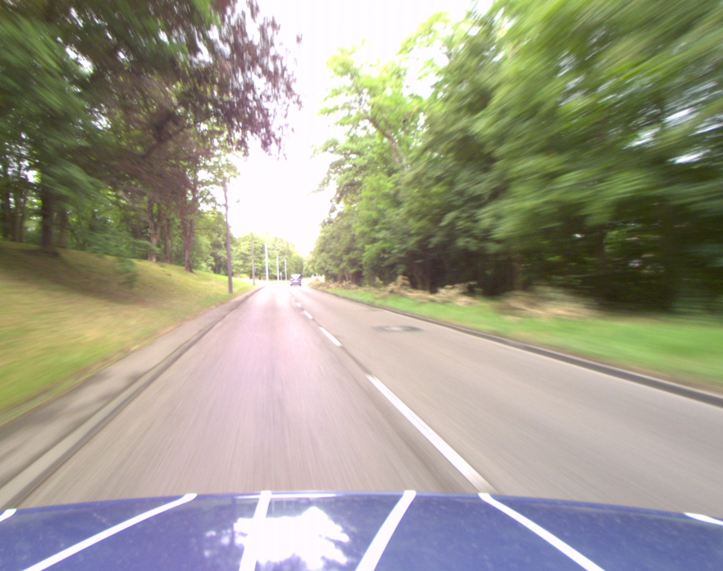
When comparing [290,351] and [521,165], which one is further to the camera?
[521,165]

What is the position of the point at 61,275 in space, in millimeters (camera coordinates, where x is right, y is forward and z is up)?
(-11485, 14205, 370)

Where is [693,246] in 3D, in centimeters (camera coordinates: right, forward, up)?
(673, 1080, 83)

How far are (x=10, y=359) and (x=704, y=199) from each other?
11701 millimetres

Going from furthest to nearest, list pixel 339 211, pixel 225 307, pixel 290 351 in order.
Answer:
pixel 339 211 → pixel 225 307 → pixel 290 351

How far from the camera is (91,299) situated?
41.8ft

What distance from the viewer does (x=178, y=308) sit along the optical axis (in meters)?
16.7

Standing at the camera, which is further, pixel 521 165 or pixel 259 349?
pixel 521 165

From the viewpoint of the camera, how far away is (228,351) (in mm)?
9080

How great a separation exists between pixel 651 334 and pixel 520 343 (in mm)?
1982

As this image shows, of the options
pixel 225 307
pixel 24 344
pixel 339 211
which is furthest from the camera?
pixel 339 211

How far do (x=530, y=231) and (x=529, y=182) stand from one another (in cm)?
175

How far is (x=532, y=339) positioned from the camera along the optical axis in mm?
9501

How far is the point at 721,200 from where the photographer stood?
826cm

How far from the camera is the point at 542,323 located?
10.4m

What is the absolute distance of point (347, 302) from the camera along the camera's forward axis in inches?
971

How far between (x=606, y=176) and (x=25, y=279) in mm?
15314

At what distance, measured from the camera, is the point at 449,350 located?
9.67m

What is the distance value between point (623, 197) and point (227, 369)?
26.0ft

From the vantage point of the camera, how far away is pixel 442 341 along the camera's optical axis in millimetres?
10825

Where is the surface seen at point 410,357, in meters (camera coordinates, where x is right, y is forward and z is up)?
(0.84, 8.75, -1.40)

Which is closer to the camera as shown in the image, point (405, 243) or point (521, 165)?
point (521, 165)

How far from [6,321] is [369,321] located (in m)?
10.8
